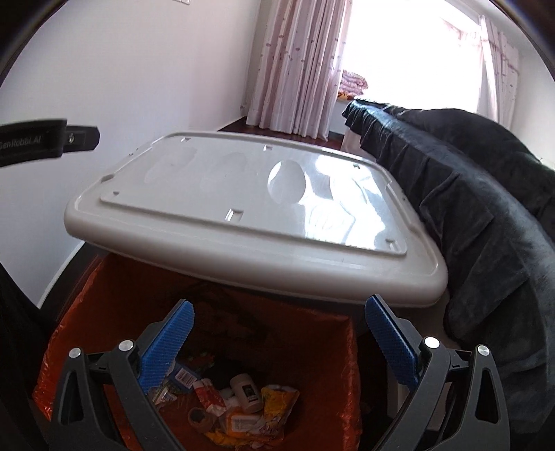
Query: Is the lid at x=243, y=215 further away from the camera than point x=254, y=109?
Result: No.
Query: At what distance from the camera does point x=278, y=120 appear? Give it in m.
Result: That's 1.783 m.
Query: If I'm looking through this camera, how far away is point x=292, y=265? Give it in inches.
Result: 8.6 in from the camera.
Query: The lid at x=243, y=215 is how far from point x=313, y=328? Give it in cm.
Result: Estimated: 17.1 cm.
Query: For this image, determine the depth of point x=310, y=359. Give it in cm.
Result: Roughly 27.6 cm from the viewpoint.
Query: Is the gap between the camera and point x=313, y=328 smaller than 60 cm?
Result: Yes.
